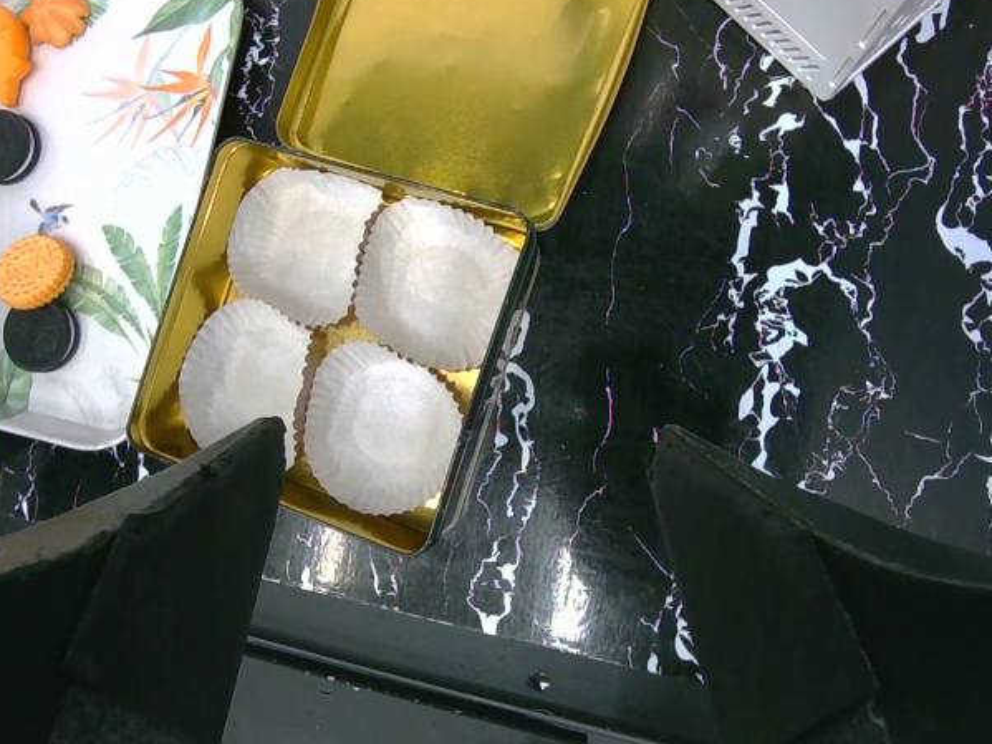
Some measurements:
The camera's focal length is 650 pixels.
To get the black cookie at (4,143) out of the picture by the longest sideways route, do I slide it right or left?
right
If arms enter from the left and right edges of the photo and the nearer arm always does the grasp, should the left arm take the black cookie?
yes
